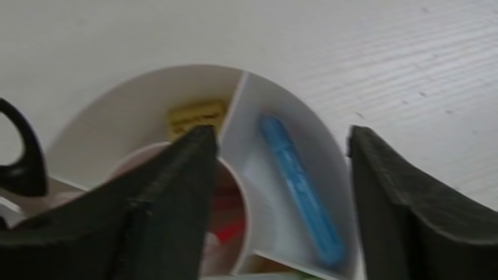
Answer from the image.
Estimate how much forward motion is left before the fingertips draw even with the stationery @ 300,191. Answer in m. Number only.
0.014
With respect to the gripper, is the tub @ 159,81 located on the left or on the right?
left
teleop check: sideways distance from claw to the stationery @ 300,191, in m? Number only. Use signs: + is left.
-0.006
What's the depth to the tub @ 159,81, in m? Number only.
0.222
